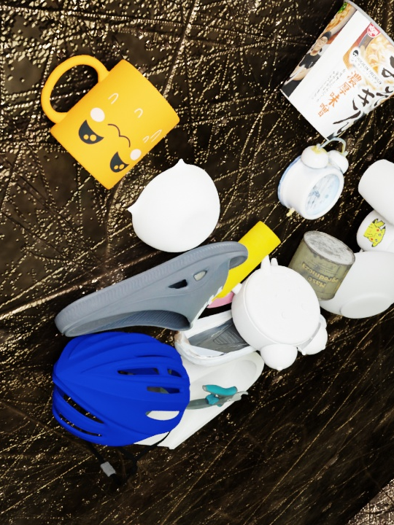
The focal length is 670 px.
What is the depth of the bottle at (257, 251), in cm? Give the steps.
Opposite edges: (272, 230), (208, 306)
Actual size across the view ≈ 14.2 cm
Size in pixels = √((272 − 208)² + (306 − 230)²) = 99 px
Distance from the camera = focal length × actual size ÷ size in pixels = 670 × 14.2 ÷ 99 = 96.1 cm
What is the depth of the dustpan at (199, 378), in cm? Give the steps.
Opposite edges: (137, 444), (257, 353)
Actual size across the view ≈ 25.3 cm
Size in pixels = √((257 − 137)² + (444 − 353)²) = 151 px
Distance from the camera = focal length × actual size ÷ size in pixels = 670 × 25.3 ÷ 151 = 112.3 cm
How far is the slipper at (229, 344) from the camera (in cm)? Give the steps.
Opposite edges: (174, 344), (325, 325)
Actual size across the view ≈ 23.9 cm
Size in pixels = √((325 − 174)² + (344 − 325)²) = 152 px
Distance from the camera = focal length × actual size ÷ size in pixels = 670 × 23.9 ÷ 152 = 105.3 cm
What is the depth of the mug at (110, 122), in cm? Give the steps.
Opposite edges: (57, 65), (145, 155)
Actual size across the view ≈ 11.8 cm
Size in pixels = √((145 − 57)² + (155 − 65)²) = 126 px
Distance from the camera = focal length × actual size ÷ size in pixels = 670 × 11.8 ÷ 126 = 62.7 cm
